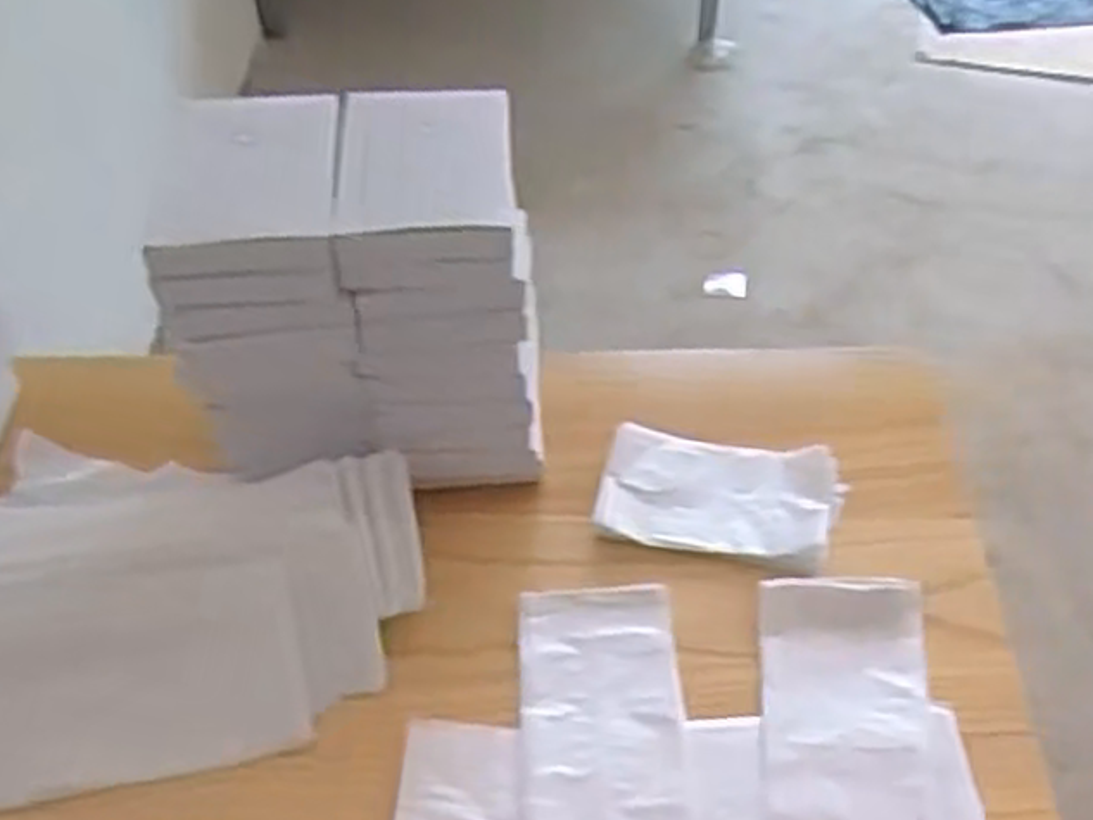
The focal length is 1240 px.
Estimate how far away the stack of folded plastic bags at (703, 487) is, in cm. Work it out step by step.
Endpoints: (600, 476), (840, 511)
Real span ~ 13.8 cm
Apparent span = sqrt((840 - 600)**2 + (511 - 476)**2) = 243 px
Distance from the camera = focal length * real span / apparent span = 1240 * 13.8 / 243 = 70.4 cm
